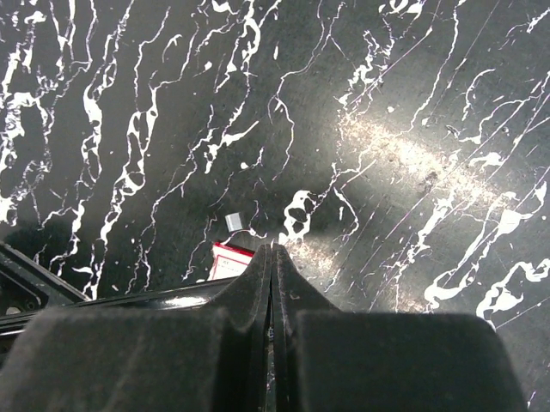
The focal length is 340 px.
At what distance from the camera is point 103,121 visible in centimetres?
31.5

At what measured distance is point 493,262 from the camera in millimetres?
256

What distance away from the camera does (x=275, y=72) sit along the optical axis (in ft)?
0.902

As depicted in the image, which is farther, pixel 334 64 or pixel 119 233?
pixel 119 233

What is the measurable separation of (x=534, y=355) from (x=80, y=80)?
45.4 centimetres

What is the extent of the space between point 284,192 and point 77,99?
21.9 centimetres

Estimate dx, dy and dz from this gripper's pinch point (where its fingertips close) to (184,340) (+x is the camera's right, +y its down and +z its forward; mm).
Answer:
(-7, -7, -117)

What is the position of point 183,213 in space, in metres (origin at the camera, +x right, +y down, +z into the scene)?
(-0.084, 0.004, 0.308)

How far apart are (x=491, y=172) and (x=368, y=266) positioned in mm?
117

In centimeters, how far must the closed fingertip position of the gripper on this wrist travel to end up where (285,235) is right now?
14.1

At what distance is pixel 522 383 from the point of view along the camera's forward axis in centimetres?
26.1

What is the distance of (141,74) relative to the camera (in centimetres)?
30.1

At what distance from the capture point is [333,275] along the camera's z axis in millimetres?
284

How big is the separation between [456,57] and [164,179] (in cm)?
25.7

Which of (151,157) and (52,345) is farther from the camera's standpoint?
(151,157)

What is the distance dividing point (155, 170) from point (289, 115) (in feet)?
0.435

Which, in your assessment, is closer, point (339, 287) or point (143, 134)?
point (339, 287)

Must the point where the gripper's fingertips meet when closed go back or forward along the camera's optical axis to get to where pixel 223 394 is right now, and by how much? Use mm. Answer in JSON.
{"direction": "back", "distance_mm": 112}

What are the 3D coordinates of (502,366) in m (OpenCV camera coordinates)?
(0.021, 0.014, 0.030)

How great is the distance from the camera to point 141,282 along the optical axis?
0.327 m

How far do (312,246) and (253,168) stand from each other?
0.083 metres

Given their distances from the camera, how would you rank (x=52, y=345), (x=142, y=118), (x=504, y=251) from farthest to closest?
(x=142, y=118), (x=504, y=251), (x=52, y=345)

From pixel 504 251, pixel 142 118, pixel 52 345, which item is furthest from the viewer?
pixel 142 118

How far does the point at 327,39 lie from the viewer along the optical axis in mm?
263

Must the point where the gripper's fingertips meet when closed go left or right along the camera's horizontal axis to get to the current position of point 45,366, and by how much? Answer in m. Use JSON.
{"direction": "left", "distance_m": 0.019}

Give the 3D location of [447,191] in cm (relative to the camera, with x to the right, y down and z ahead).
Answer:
(13.2, -1.4, 25.7)

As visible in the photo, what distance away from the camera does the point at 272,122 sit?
28.0 centimetres
